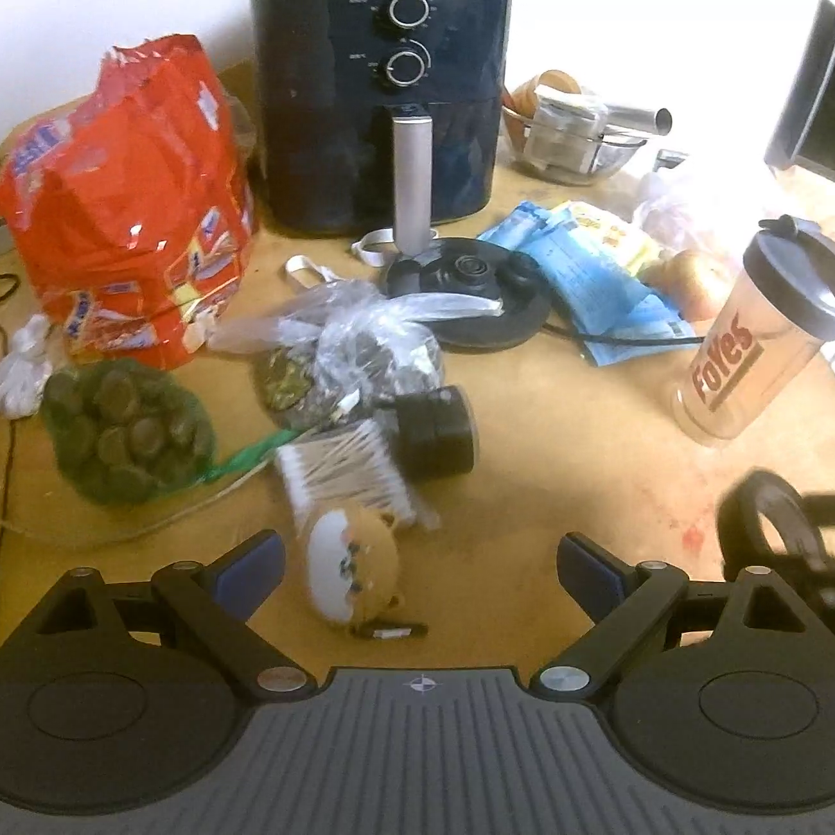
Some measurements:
<question>In the real world, how wide is the tan bear-shaped toy?</question>
<answer>2.0 inches</answer>
